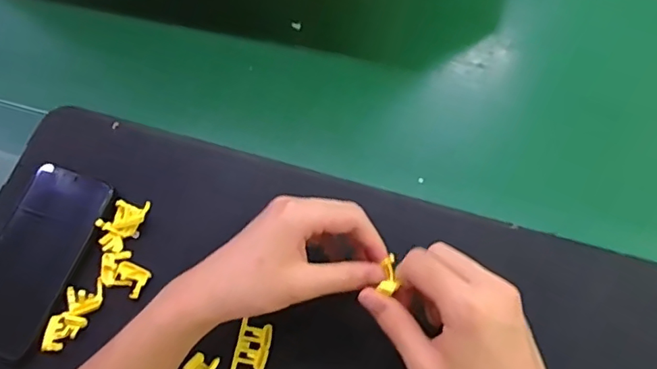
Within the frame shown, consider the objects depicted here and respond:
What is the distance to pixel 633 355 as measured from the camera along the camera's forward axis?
0.645 metres

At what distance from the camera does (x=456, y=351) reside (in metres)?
0.345

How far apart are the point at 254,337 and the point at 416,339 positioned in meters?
0.132

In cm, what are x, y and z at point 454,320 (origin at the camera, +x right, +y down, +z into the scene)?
(7.8, 8.6, 34.4)

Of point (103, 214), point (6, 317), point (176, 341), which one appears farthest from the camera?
point (103, 214)

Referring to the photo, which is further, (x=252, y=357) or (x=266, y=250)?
(x=252, y=357)

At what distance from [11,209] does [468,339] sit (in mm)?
391

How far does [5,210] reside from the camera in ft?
1.498

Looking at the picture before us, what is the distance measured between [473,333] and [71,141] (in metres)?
0.388

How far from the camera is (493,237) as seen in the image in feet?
1.533

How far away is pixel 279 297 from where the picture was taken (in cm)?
36.6

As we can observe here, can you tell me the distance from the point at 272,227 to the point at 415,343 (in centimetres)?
12.1

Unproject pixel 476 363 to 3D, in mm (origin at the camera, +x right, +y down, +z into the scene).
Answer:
(91, 112, 342)

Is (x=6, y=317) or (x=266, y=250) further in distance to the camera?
(x=6, y=317)

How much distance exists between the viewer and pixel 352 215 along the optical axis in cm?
37.3

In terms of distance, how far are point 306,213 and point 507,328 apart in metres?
0.146

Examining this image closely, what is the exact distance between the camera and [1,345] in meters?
0.399

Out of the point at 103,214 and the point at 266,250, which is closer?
the point at 266,250

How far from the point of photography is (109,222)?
452 mm

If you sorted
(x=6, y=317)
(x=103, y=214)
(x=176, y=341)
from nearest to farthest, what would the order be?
(x=176, y=341) < (x=6, y=317) < (x=103, y=214)

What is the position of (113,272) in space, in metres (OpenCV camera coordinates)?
(-0.182, 0.074, 0.440)

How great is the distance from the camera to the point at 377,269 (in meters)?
0.375

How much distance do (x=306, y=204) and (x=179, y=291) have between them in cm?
10.6
